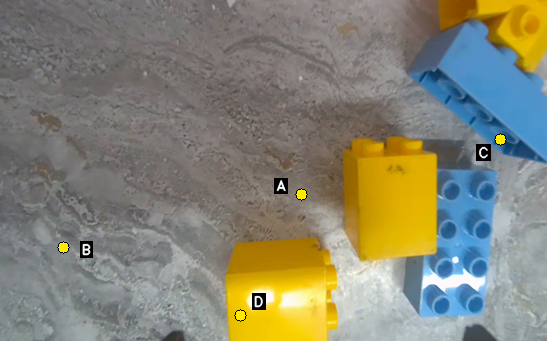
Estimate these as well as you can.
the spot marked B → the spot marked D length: 3.4 inches
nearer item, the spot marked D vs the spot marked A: The spot marked D
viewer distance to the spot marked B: 6.6 inches
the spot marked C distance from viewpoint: 6.0 inches
